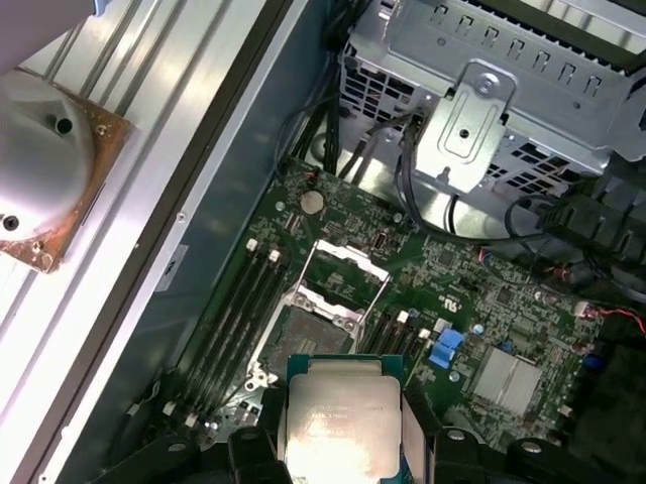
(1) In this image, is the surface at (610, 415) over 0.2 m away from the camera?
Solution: Yes
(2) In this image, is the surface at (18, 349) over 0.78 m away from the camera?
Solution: No
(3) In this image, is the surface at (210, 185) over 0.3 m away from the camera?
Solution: No
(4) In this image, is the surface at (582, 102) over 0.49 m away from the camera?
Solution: No
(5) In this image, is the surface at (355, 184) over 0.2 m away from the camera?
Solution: Yes
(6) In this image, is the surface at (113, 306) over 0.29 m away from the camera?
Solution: No
